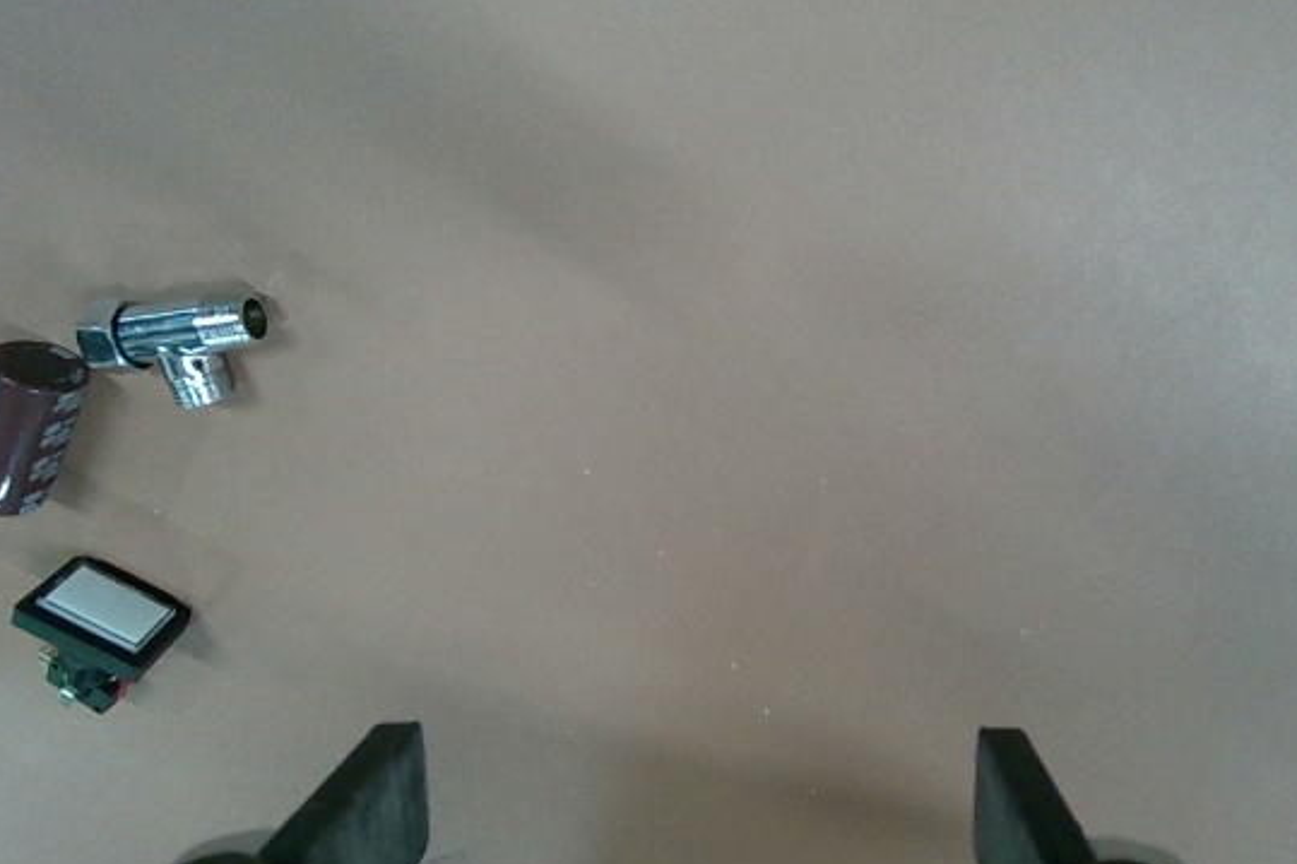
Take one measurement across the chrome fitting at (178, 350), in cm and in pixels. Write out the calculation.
True size ≈ 5.4 cm
Edges: (86, 359), (246, 345)
Size in pixels = √((246 - 86)² + (359 - 345)²) = 161 px
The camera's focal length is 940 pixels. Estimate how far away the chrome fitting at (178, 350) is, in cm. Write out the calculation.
Depth = focal length × true size / size in pixels = 940 × 5.4 / 161 = 31.5 cm
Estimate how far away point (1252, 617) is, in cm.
36.2
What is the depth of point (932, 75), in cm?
29.2
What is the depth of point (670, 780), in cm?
40.6
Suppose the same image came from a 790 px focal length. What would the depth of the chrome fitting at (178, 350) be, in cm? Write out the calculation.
Depth = focal length × true size / size in pixels = 790 × 5.4 / 161 = 26.5 cm
